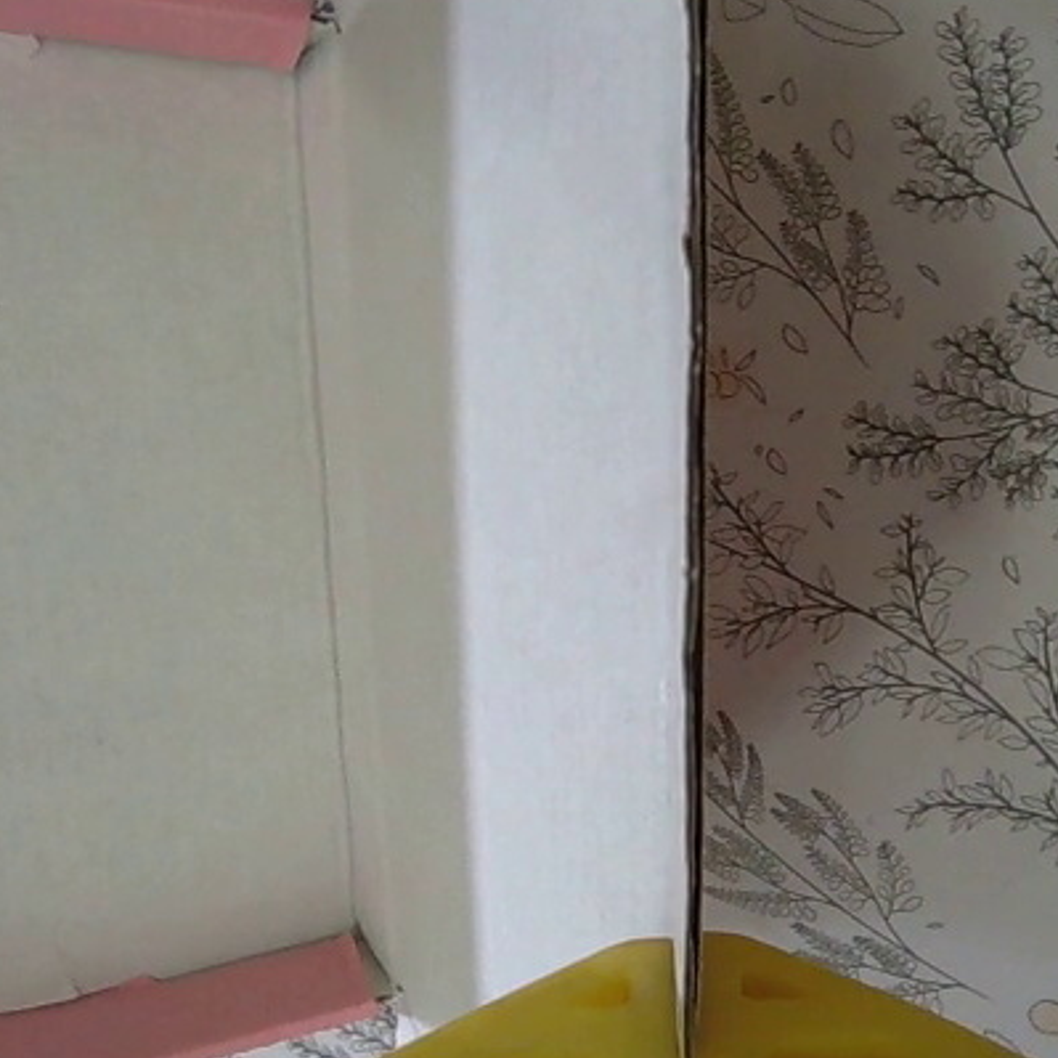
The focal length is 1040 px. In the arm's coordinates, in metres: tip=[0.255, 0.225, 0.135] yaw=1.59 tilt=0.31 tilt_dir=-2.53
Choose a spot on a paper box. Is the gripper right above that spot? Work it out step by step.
Paper box: pixel (78, 491)
Going straight down, the gripper lands at: (776, 659)
Error right in the picture: about -0.131 m
Error up in the picture: about 0.038 m
Picture right, in the arm's axes = (cos(yaw), sin(yaw)) = (cos(1.59), sin(1.59)) = (-0.019, 1.000)
Picture up, in the arm's axes = (-sin(yaw), cos(yaw)) = (-1.000, -0.019)
Move = error right * picture right + error up * picture up = -0.131 * (-0.019, 1.000) + 0.038 * (-1.000, -0.019) = (-0.036, -0.132) m
Goal = tip + move = (0.255, 0.225) + (-0.036, -0.132) = (0.219, 0.093) m
Length of the move = sqrt((-0.036)^2 + (-0.132)^2) = 0.137 m
Lined up (within 0.02 m)? 0.137 >= 0.02, so no
